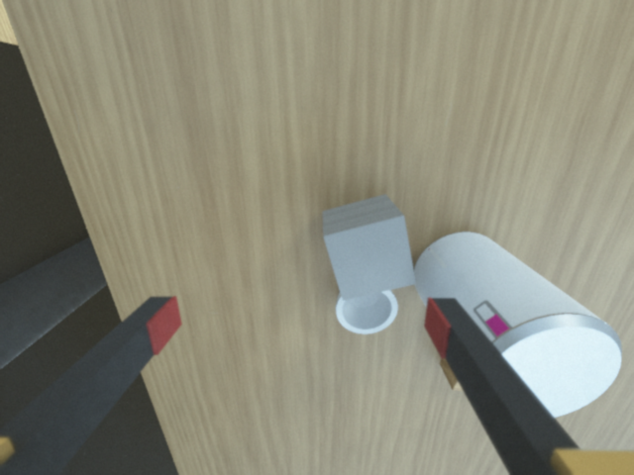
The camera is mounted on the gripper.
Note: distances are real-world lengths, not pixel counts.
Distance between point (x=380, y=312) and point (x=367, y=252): 92 millimeters
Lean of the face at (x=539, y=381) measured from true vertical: 90 degrees
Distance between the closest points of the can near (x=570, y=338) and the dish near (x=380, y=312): 20 millimeters
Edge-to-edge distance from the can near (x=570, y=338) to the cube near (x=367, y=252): 18 millimeters
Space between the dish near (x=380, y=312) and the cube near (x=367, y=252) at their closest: 10 millimeters
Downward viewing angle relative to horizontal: 66 degrees
